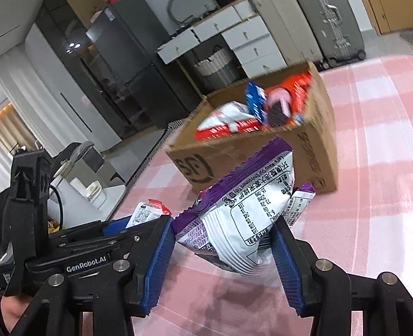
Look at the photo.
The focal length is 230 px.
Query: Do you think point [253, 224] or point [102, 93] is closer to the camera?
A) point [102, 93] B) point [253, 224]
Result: B
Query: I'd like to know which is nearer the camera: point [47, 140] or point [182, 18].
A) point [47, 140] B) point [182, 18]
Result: B
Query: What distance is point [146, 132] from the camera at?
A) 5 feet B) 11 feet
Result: B
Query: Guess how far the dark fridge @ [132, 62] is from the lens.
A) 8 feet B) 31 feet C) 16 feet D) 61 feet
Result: A
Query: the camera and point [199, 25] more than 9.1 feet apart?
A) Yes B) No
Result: B
